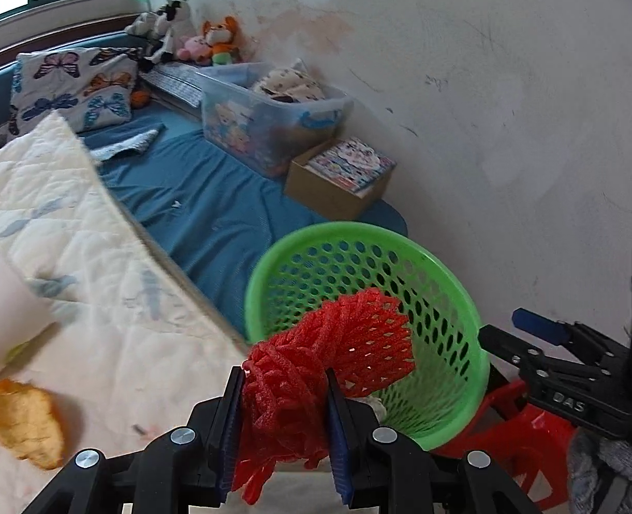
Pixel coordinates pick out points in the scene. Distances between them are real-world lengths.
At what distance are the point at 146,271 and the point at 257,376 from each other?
6.93 inches

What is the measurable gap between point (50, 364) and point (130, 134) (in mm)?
1081

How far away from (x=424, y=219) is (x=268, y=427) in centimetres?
93.7

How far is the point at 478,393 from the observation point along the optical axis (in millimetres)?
272

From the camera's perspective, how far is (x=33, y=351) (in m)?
0.155

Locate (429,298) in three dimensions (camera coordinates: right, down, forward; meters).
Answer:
(0.152, 0.052, 0.404)

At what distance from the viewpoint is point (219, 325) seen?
0.220 metres

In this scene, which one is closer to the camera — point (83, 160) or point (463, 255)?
point (83, 160)

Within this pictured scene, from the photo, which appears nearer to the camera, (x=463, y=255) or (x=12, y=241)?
(x=12, y=241)

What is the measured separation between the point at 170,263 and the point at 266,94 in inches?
28.94

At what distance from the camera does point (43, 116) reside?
84.2cm

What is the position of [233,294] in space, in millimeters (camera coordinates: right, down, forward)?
(-166, 73, 625)

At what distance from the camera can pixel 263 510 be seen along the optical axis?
13.9cm

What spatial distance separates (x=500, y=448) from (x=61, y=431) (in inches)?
31.87

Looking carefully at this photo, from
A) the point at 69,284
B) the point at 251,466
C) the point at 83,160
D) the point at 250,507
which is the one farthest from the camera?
the point at 83,160

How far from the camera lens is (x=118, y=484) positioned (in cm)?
5.0

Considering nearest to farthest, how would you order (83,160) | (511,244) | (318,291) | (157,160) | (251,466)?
1. (251,466)
2. (83,160)
3. (318,291)
4. (511,244)
5. (157,160)

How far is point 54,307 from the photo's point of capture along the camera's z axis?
0.183 m

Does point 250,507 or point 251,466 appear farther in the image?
point 250,507

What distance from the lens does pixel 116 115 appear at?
3.314 feet

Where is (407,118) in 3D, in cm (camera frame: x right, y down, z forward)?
(27.0, -40.2, 83.9)

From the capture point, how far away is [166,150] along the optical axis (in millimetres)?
913

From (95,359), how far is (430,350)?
38.5 centimetres
